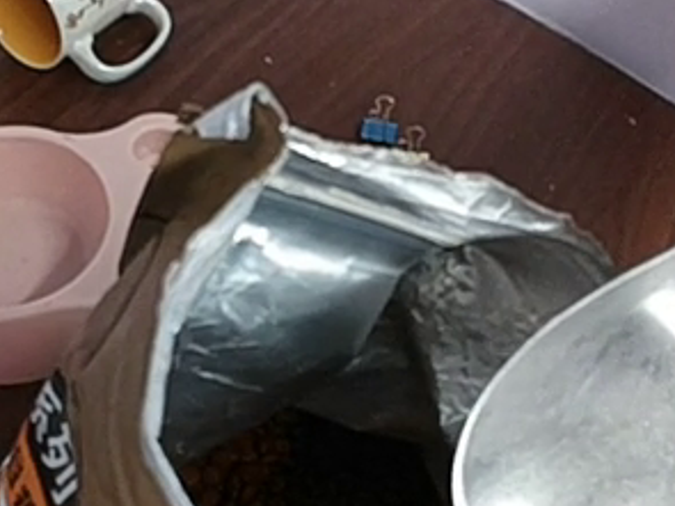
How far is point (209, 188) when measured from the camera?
0.430 ft

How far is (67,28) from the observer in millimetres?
498

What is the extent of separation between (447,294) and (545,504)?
0.234 feet

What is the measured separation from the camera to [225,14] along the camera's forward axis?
62.4cm

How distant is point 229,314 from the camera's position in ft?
0.551

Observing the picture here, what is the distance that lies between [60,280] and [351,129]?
24.8cm

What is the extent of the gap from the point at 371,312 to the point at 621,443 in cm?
7.5

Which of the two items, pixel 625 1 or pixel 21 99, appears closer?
pixel 21 99

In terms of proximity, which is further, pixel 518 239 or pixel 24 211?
pixel 24 211

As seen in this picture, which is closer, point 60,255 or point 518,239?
point 518,239

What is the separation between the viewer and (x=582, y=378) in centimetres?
13.2

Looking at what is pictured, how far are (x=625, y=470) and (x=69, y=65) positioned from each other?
0.527 meters

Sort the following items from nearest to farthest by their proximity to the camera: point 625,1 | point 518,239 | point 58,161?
point 518,239
point 58,161
point 625,1

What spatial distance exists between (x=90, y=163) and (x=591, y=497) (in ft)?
1.242

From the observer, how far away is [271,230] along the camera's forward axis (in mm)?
157

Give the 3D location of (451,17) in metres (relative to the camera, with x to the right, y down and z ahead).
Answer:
(0.108, -0.221, 0.694)

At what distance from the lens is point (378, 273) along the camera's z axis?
0.179m

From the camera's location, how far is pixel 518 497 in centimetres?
12.3

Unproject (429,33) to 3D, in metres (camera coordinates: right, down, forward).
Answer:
(0.082, -0.197, 0.669)

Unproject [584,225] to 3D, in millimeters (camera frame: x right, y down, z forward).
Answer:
(191, -21, 574)

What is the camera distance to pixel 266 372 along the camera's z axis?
0.187 m

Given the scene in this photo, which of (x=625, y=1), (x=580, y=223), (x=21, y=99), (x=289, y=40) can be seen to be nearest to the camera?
(x=21, y=99)
